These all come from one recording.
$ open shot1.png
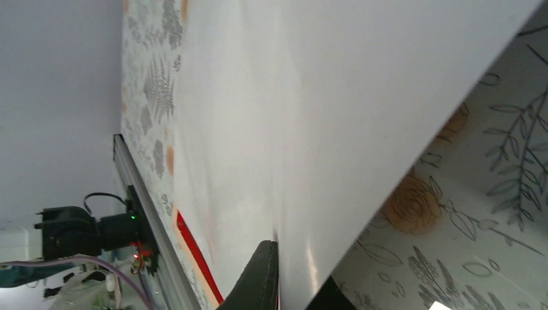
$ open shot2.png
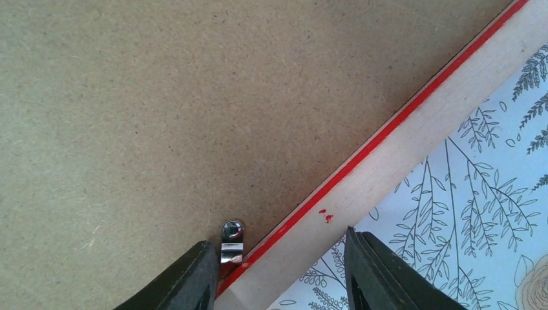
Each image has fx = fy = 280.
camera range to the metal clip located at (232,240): 10 centimetres
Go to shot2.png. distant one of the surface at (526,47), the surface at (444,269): the surface at (444,269)
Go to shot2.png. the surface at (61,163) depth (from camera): 10 centimetres
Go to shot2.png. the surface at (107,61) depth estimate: 9 centimetres
